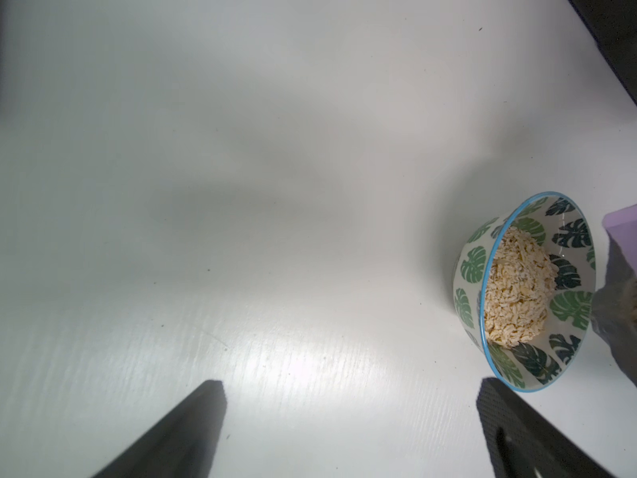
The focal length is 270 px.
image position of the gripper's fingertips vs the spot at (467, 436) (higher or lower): Higher
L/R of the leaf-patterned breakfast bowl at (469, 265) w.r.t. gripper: Right
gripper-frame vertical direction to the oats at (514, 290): Down
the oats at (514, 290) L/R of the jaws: Right
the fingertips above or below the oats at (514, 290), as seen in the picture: Below
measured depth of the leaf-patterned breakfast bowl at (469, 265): 169mm
